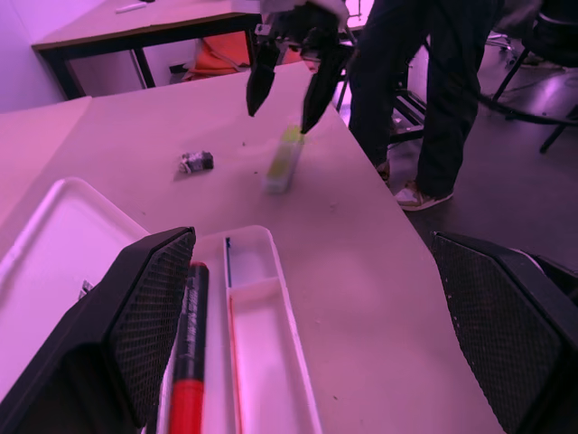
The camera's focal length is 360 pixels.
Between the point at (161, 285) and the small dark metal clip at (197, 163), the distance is 0.334 m.
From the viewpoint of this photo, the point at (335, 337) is 0.223 m away.
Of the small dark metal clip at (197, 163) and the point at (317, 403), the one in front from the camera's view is the point at (317, 403).
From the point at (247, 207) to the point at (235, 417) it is 0.188 m.
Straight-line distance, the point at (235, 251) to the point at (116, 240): 0.087 m.
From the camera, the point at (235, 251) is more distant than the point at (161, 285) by 0.203 m.
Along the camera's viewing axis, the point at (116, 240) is 0.228 m out.
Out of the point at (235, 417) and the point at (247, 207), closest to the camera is the point at (235, 417).
